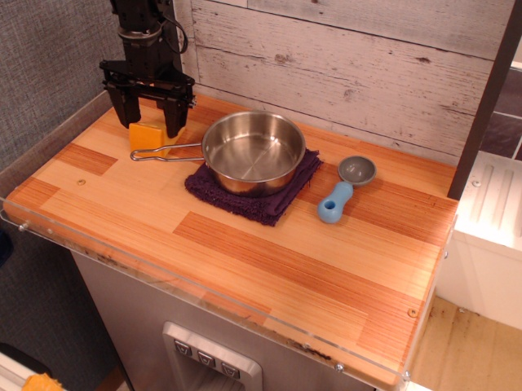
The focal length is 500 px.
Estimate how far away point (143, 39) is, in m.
0.446
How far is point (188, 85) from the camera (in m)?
0.474
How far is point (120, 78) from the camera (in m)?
0.501
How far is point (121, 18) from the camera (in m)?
0.442
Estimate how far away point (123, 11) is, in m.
0.438
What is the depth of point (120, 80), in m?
0.502
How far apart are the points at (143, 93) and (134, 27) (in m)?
0.073
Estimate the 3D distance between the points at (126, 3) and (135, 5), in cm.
0.9
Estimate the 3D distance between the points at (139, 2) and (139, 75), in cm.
7.2
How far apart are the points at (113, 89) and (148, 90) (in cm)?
3.6
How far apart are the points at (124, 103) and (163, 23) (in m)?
0.094
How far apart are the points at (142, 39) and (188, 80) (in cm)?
5.7
